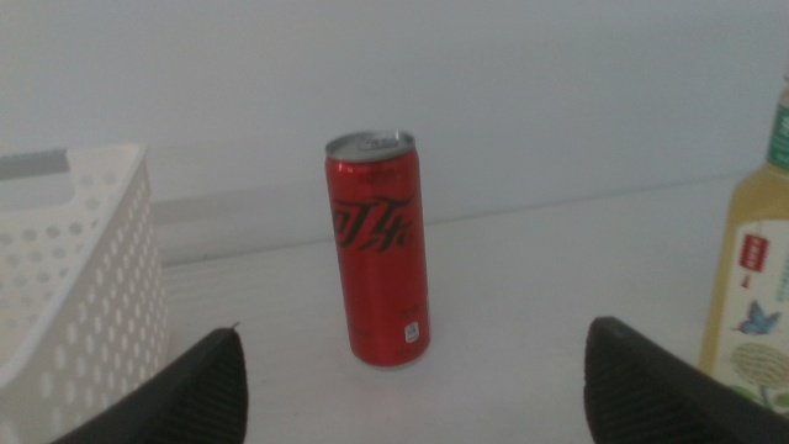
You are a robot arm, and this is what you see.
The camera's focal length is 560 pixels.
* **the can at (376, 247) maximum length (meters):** 0.151
